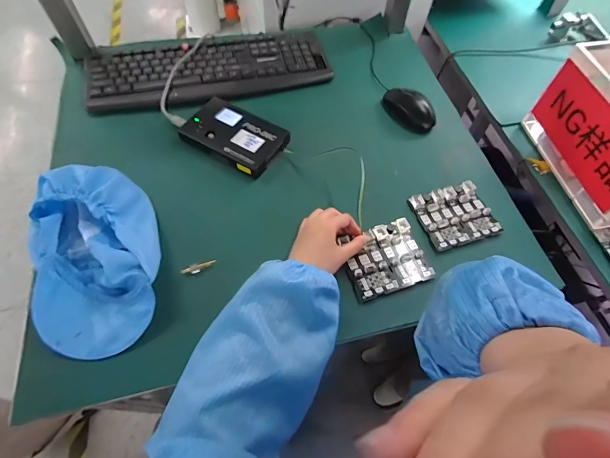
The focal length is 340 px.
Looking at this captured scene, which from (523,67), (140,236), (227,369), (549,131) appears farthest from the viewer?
(523,67)

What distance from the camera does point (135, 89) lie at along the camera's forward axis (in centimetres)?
61.0

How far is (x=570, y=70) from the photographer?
0.529 meters

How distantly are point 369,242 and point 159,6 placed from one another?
2.380 meters

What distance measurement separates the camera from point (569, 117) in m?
0.549

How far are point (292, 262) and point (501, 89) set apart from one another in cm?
73.7

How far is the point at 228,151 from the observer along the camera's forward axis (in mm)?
543

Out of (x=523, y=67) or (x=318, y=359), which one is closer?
(x=318, y=359)

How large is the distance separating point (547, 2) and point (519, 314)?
0.989 metres

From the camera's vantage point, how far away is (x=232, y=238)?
502 millimetres

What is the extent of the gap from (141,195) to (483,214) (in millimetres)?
515

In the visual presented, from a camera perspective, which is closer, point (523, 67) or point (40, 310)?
point (40, 310)

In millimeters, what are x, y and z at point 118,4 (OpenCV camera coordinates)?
(-1090, -1316, 2042)

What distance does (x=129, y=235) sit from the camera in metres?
0.449

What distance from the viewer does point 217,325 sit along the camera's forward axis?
0.400 meters

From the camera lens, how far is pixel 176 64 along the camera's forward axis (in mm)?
631

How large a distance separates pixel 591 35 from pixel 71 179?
1100 mm

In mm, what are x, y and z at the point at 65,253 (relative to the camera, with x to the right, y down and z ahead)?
(-313, 32, 463)

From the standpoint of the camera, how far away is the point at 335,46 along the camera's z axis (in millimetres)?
702

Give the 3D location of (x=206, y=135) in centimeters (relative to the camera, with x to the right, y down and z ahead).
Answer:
(-15.8, -15.1, 56.0)

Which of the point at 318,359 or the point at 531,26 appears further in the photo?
the point at 531,26

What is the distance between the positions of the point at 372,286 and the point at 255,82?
0.428 meters

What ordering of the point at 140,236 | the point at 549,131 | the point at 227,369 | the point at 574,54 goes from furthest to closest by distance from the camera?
the point at 549,131 > the point at 574,54 > the point at 140,236 > the point at 227,369
